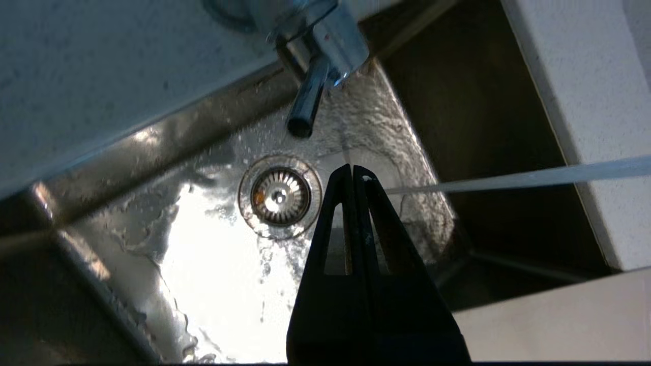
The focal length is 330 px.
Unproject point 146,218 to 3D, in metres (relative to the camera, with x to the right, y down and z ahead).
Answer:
(-0.220, 0.036, 0.392)

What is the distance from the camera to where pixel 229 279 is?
428 millimetres

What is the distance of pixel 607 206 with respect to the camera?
38.5cm

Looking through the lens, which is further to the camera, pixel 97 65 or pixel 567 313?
pixel 567 313

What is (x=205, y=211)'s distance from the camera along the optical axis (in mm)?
417

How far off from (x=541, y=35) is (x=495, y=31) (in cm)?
4.4

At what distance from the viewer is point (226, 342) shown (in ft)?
1.396

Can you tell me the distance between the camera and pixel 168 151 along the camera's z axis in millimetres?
386

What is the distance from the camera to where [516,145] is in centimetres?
40.4

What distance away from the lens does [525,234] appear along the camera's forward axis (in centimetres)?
46.8

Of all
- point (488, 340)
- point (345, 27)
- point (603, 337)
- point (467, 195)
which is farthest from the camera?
point (467, 195)

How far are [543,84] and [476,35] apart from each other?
8.9 cm

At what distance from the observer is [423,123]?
0.507 metres

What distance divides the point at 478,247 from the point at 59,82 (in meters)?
0.579

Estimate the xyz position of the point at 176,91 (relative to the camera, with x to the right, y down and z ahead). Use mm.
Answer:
(-97, -61, 206)

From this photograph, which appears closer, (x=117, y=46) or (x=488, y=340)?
(x=117, y=46)

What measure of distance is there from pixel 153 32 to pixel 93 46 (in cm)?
3.5

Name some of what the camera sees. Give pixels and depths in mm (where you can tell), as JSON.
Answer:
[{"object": "water stream", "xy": [534, 178]}, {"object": "sink", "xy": [152, 244], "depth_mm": 395}, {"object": "faucet", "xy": [318, 66], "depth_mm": 155}, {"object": "drain strainer", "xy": [279, 195], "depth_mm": 457}]
